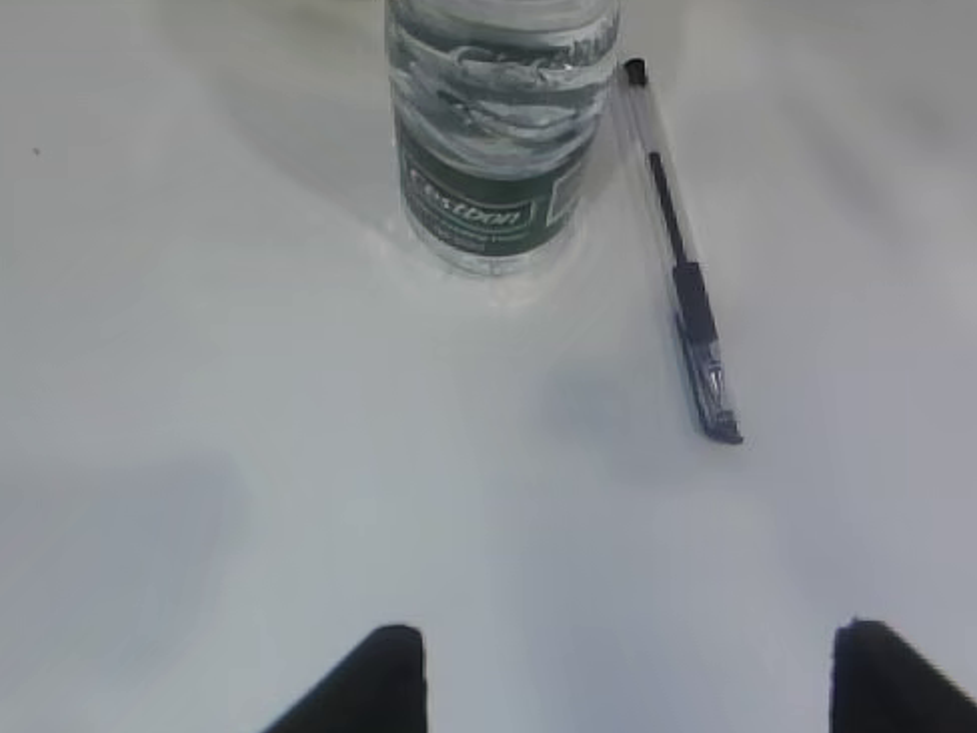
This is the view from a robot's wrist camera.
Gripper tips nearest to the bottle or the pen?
the bottle
